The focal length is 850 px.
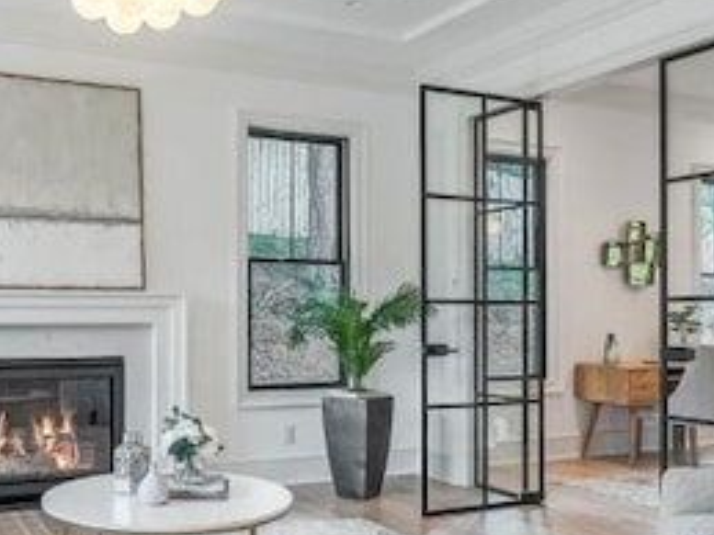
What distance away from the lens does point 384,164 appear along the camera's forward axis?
20.4ft

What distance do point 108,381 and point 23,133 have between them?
155 centimetres

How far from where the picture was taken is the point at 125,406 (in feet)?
16.4

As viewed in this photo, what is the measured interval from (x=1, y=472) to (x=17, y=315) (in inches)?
37.4

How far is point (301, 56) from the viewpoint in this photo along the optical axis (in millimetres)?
5797

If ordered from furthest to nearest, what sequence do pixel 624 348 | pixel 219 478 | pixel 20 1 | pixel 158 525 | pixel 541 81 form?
pixel 624 348
pixel 541 81
pixel 20 1
pixel 219 478
pixel 158 525

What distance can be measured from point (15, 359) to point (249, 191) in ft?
6.23

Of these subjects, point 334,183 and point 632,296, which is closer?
point 334,183

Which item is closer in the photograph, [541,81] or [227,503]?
[227,503]

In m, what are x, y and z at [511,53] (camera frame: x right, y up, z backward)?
(0.91, 1.32, -5.68)

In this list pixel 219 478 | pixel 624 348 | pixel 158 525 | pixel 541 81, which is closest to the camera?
pixel 158 525

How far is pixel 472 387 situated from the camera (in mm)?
5903

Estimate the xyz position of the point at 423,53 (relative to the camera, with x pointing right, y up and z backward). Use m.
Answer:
(0.40, 1.45, -6.11)

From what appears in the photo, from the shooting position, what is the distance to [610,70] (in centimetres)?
510

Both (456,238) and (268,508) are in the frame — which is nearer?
(268,508)

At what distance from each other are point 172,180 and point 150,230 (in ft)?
1.15

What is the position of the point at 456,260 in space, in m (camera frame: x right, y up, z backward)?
(0.64, 0.03, -6.12)

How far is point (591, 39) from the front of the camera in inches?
204

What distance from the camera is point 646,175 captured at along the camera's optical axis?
763 cm

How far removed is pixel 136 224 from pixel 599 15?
2853mm

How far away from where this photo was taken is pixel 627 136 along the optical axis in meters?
7.58

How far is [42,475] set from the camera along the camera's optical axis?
474cm

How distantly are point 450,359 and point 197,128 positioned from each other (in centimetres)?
233
